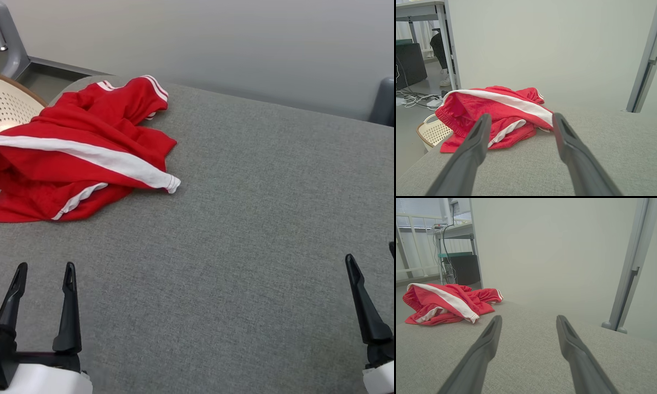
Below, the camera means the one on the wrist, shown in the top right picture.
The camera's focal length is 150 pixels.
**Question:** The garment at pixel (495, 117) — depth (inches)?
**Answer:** Depth: 11.8 in.

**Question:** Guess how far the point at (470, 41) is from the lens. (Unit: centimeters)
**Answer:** Approximately 87.9 cm.

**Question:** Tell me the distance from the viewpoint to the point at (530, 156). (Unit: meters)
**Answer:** The point at (530, 156) sits about 0.280 m away.

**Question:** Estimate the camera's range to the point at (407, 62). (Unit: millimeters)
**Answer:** That's 1663 mm.

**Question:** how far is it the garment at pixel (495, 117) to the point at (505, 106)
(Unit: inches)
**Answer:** approx 1.2 in

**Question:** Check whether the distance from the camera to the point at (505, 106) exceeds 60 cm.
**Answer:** no

